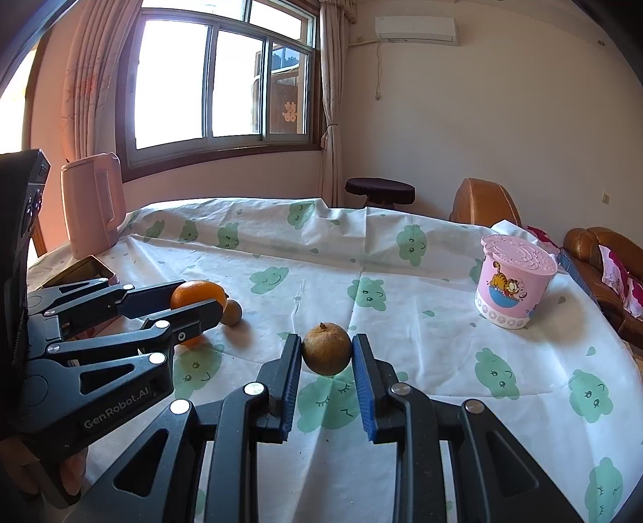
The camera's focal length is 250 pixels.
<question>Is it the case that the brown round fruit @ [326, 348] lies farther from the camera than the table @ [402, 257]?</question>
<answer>no</answer>
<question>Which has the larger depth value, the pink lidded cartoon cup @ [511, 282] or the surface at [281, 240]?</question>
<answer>the surface at [281, 240]</answer>
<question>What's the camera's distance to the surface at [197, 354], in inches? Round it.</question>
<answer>7 in</answer>
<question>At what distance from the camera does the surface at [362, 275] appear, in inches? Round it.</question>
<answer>13 in</answer>
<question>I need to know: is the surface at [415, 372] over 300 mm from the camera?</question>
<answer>no</answer>
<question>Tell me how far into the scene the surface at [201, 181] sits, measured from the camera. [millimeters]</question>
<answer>1312 mm</answer>
